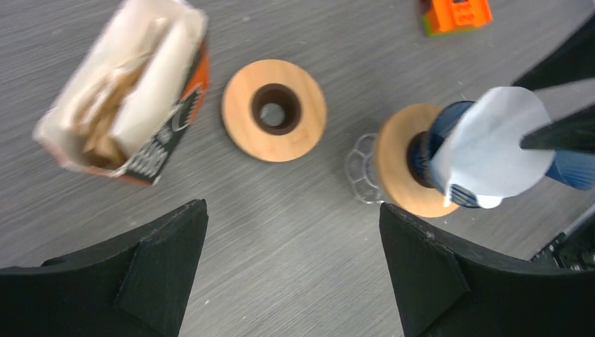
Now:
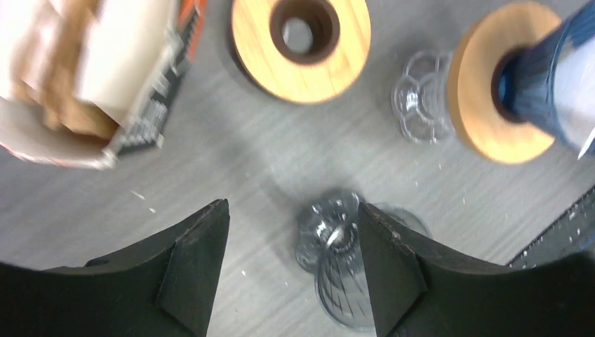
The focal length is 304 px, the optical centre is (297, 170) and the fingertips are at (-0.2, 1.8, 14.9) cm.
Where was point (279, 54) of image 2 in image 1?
[255, 125]
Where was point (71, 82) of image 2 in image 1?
[108, 125]
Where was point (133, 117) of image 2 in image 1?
[142, 148]
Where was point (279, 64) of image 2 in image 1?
[254, 132]
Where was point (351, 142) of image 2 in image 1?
[310, 199]
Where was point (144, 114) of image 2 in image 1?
[148, 151]
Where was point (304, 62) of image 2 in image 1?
[272, 132]
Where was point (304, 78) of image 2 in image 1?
[272, 144]
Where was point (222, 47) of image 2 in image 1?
[216, 118]
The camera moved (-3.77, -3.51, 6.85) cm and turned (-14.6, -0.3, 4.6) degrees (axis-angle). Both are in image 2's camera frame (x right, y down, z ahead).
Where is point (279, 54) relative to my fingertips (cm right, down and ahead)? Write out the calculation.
In image 1: (255, 125)
Lens distortion: small
Corrected for the turn = (255, 125) rotated by (14.6, 0.3, -4.6) degrees = (247, 45)
Parallax in x = 247 - 279 = -32 px
Pixels from centre = 247 - 297 = -50 px
Depth = (focal length × move right - pixels from centre × move ahead) / parallax = (304 × (-3.77) - (-50) × 6.85) / (-32) = (-1146.08 - (-342.5)) / (-32) = -803.58 / (-32) = 25.1 cm
Right of the camera = (x - centre x) × depth / focal length = (279 - 297) × 25.1 / 304 = -1.5 cm
Down from the camera = (y - centre y) × depth / focal length = (54 - 170) × 25.1 / 304 = -9.6 cm
Offset = (right, down, depth) - fingertips = (-1.5, -9.6, 25.1) - (-0.2, 1.8, 14.9) = (-1.3, -11.4, 10.2) cm
Between the fingers? no
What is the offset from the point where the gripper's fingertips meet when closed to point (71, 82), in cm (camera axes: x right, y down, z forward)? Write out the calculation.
In image 1: (108, 125)
Lens distortion: small
Corrected for the turn = (108, 125) rotated by (14.6, 0.3, -4.6) degrees = (91, 58)
Parallax in y = 58 - 82 = -24 px
Pixels from centre = 58 - 170 = -112 px
Depth = (focal length × move down - pixels from centre × move ahead) / parallax = (304 × (-3.51) - (-112) × 6.85) / (-24) = (-1067.04 - (-767.2)) / (-24) = -299.84 / (-24) = 12.5 cm
Right of the camera = (x - centre x) × depth / focal length = (71 - 297) × 12.5 / 304 = -9.3 cm
Down from the camera = (y - centre y) × depth / focal length = (82 - 170) × 12.5 / 304 = -3.6 cm
Offset = (right, down, depth) - fingertips = (-9.3, -3.6, 12.5) - (-0.2, 1.8, 14.9) = (-9.1, -5.4, -2.4) cm
Between the fingers? no
